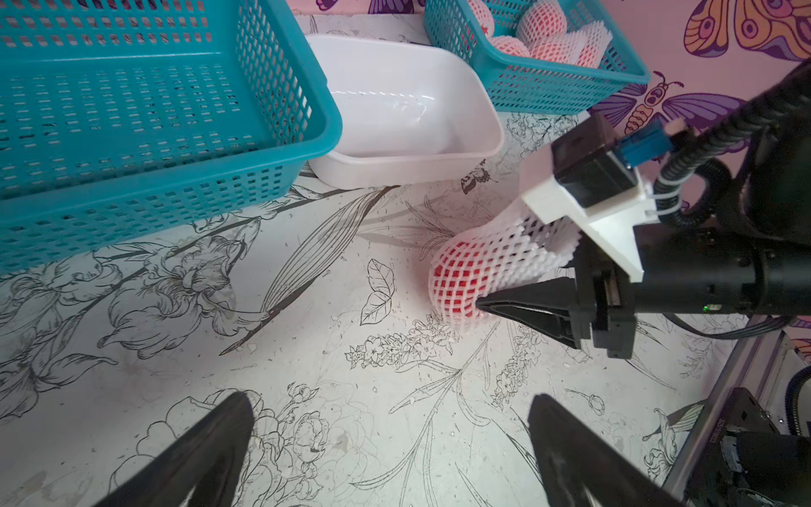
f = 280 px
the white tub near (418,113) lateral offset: Right 38 mm.
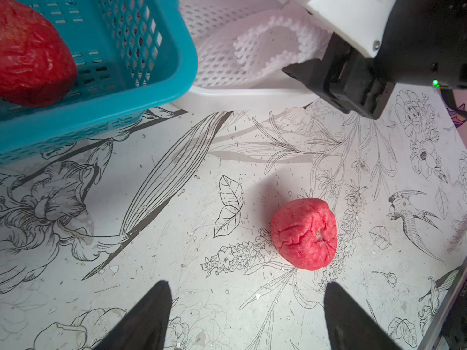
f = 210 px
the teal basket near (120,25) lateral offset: Left 120 mm.
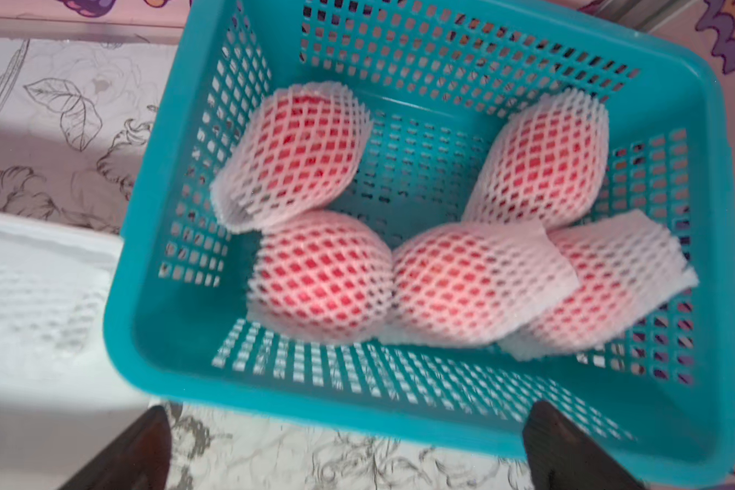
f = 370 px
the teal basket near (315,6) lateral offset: Left 26 mm.
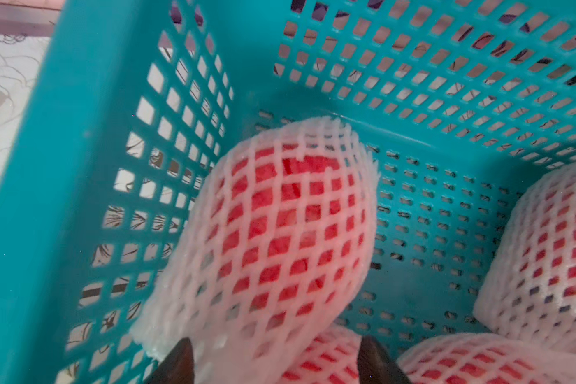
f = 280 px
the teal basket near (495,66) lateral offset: Right 102 mm.
